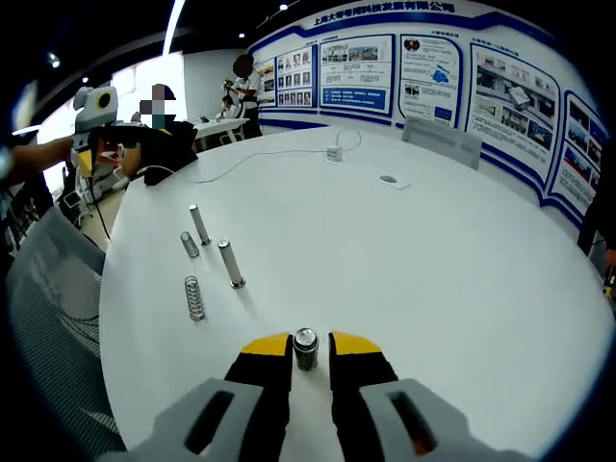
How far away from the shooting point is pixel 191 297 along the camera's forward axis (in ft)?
0.593

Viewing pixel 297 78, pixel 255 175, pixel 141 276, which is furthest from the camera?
pixel 297 78

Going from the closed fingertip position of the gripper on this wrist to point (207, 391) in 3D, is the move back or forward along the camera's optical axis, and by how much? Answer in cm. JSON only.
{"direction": "back", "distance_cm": 7.5}

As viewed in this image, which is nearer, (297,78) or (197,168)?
(197,168)

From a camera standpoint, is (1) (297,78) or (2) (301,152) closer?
(2) (301,152)

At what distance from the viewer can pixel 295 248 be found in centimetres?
25.1

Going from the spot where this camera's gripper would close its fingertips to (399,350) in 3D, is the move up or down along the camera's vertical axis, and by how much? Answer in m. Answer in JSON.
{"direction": "down", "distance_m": 0.036}

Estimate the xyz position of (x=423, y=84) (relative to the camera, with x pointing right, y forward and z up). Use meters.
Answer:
(1.112, 1.354, 1.543)

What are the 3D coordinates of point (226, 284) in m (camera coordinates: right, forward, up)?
(-0.093, 0.205, -0.050)

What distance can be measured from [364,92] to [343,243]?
2.485 metres

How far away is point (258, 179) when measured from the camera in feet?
1.406

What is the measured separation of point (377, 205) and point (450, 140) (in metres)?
0.835

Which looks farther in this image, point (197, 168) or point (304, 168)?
point (197, 168)

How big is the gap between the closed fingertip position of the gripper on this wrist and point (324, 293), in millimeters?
74

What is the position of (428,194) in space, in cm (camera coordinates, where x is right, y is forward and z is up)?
(25.6, 38.5, 9.6)

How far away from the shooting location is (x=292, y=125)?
126.75 inches

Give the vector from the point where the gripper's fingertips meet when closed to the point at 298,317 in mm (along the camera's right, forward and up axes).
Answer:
(-16, 52, -11)

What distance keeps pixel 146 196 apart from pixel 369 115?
7.964 ft

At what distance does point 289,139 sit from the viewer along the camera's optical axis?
2.564 feet

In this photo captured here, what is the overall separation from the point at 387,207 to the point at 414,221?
0.056m

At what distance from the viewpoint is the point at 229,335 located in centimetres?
15.9

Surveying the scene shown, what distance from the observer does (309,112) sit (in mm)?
2750

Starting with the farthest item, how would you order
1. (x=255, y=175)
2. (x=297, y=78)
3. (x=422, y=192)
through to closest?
(x=297, y=78)
(x=255, y=175)
(x=422, y=192)

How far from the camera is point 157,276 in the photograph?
8.09 inches

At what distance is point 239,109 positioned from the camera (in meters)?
2.185

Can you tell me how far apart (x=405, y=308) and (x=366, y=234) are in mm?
122

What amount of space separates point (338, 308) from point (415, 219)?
21.2 centimetres
